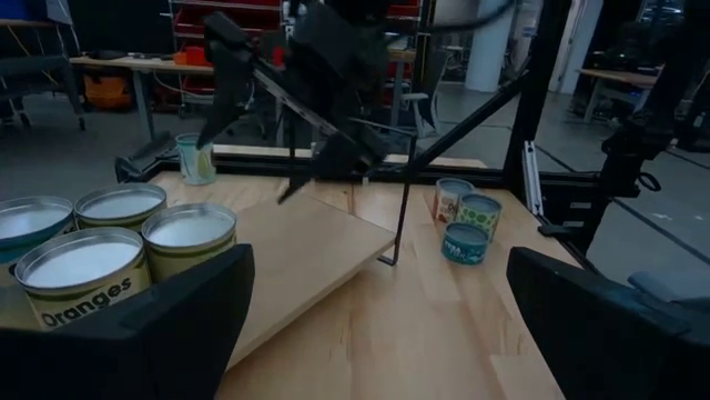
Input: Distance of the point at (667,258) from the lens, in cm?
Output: 221.0 cm.
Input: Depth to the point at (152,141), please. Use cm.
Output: 325.4 cm.
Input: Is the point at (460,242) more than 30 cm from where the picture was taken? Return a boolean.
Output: True
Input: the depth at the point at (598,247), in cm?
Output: 226.2 cm.
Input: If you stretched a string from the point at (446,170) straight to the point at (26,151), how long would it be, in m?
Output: 3.728 m.
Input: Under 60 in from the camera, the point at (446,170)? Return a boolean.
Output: True
